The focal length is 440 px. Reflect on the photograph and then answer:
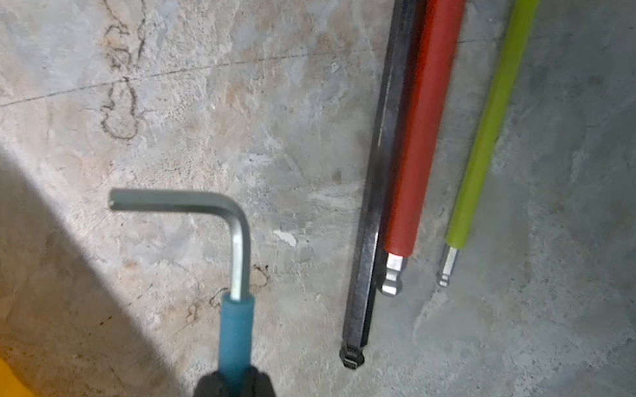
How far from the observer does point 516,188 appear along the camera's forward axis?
0.733 feet

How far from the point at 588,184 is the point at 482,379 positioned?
102 millimetres

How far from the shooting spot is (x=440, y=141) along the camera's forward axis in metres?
0.203

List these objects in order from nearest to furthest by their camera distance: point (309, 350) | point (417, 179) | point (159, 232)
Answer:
point (159, 232) < point (417, 179) < point (309, 350)

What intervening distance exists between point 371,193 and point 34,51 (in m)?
0.141

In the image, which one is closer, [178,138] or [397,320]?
[178,138]

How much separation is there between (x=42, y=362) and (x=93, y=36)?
0.127 metres

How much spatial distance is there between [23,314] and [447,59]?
7.60 inches

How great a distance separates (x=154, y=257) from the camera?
0.173 meters

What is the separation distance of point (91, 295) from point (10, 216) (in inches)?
1.73

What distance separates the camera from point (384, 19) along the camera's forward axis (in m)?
0.176

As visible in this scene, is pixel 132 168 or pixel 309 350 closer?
pixel 132 168

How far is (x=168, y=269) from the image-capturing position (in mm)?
177

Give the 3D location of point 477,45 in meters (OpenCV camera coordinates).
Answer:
(0.063, -0.060, 0.194)

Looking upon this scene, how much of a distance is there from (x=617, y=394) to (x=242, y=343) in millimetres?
271

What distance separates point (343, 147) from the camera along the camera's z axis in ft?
0.615

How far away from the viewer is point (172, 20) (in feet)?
0.484

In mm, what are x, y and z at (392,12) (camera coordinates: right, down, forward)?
(28, -69, 176)

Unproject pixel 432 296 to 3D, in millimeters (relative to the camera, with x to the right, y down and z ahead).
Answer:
(50, 41, 228)

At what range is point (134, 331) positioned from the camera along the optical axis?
0.592ft

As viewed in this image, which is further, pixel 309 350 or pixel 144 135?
pixel 309 350

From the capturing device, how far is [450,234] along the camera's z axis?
0.704ft

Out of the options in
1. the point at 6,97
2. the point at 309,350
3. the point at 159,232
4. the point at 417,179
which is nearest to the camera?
the point at 6,97
